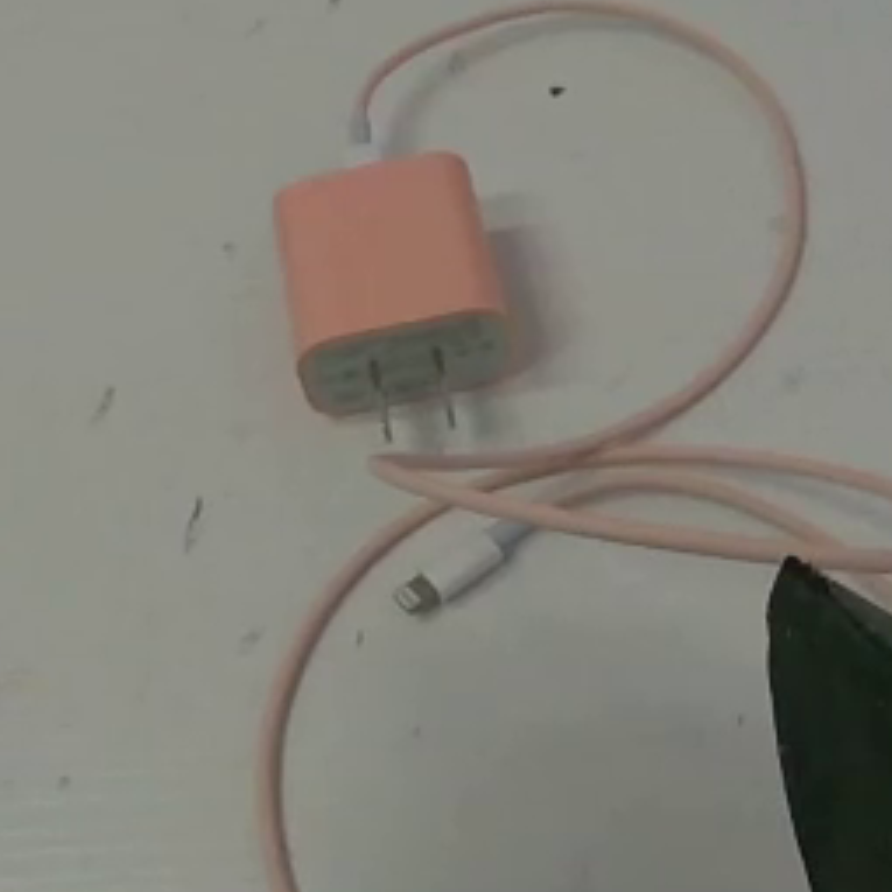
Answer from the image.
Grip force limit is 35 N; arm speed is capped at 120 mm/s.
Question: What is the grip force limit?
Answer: 35 N

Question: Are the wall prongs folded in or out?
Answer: The prongs are sticking out.

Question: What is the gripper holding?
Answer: nothing

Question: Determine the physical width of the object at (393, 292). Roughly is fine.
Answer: 40 millimetres.

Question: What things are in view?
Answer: charger block, cable, dark gripper tip, white surface

